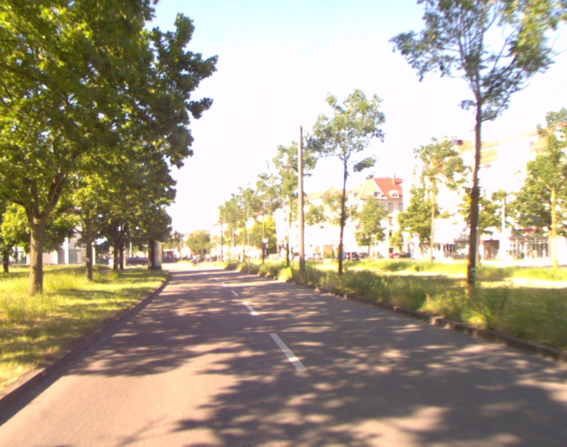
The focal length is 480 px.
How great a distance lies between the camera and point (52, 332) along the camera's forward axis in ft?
29.0

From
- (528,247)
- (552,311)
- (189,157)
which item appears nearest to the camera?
(552,311)

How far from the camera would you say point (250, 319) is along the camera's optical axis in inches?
474

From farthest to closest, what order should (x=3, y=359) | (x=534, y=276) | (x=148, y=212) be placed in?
(x=148, y=212) > (x=534, y=276) > (x=3, y=359)

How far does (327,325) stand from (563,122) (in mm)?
17183

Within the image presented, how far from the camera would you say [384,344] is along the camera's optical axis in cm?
870

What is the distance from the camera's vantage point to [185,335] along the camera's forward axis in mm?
9668

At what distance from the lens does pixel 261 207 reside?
132 feet

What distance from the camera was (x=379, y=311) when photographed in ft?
42.2

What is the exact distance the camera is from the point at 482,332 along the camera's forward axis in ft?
28.4

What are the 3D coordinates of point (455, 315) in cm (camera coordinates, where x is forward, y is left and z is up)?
(976, -323, -180)

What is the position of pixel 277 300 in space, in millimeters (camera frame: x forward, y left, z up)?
(16596, 324, -2697)

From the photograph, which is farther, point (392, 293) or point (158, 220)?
point (158, 220)

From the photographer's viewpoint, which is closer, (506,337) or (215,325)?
(506,337)

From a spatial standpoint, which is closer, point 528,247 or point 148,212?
point 148,212

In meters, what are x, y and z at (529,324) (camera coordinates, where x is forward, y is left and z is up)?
(7.76, -3.61, -1.54)

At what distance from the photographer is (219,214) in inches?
2364

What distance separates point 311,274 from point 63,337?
14.9m

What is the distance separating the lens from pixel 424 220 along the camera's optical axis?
66.9 metres

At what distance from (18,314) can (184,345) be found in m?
4.40

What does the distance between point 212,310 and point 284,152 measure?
17675 millimetres

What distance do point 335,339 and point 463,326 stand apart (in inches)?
92.9

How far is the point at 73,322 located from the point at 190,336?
289cm
